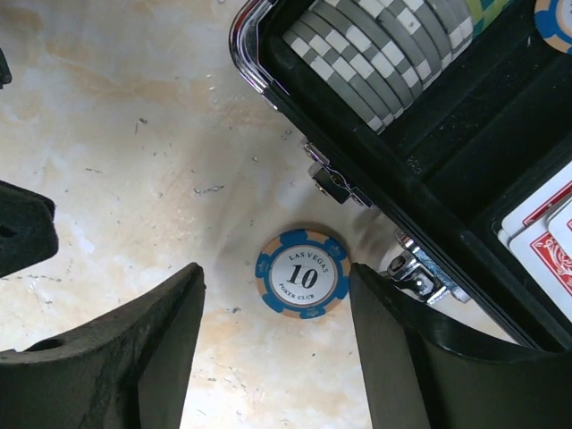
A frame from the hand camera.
[request] Is the case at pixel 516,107 on the gripper's right or left side? Tell me briefly.
[reply] Should be right.
[request] camera to the case distance pls
A rough figure will do. Tell me briefly.
[reply] 13 cm or so.
[request] If I wanted my jaws lined up with the blue chip at pixel 303,265, how far would I slide sideways? A rough figure will do. Tell me briefly.
[reply] Something like 1 cm right.
[request] please estimate depth for the blue chip at pixel 303,265
A rough figure will do. Tell me briefly.
[reply] 16 cm or so.
